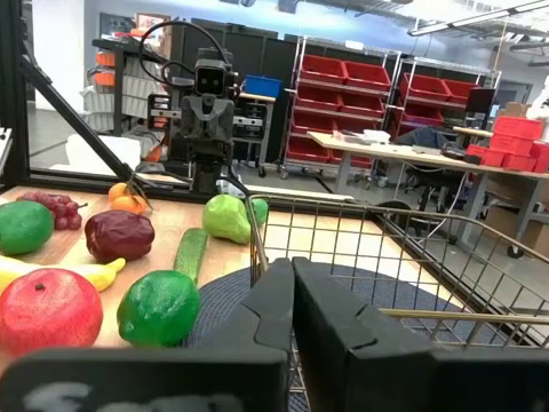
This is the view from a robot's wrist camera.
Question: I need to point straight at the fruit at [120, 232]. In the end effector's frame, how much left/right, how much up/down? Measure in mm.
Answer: 177 left / 136 down

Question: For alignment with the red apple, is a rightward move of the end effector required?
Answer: no

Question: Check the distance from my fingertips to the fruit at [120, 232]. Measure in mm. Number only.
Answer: 394

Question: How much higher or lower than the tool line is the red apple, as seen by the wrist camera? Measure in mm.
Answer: 114 down

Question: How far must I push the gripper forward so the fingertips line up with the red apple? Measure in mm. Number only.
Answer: 131

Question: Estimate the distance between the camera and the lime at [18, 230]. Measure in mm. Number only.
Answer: 441

